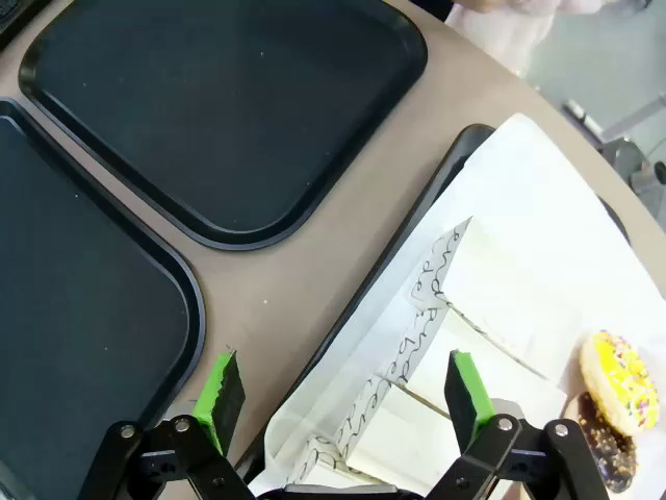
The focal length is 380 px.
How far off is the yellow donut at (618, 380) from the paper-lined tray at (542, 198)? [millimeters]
161
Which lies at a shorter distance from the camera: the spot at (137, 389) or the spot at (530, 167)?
spot at (137, 389)
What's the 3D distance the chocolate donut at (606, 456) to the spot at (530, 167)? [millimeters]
237
